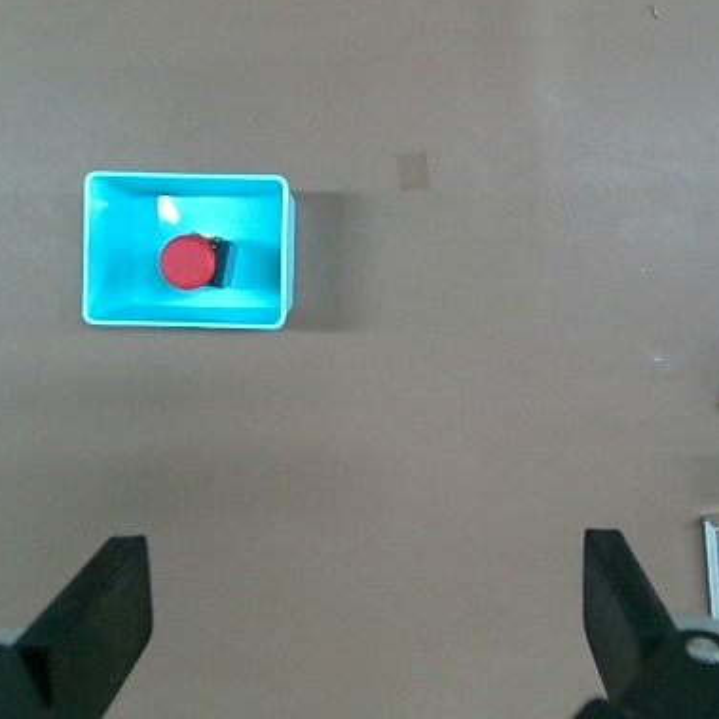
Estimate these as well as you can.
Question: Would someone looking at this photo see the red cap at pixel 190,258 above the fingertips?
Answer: Yes.

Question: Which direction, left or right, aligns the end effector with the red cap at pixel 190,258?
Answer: Left for the red cap at pixel 190,258.

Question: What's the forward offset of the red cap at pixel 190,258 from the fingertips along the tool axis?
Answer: Around 0.35 metres forward.

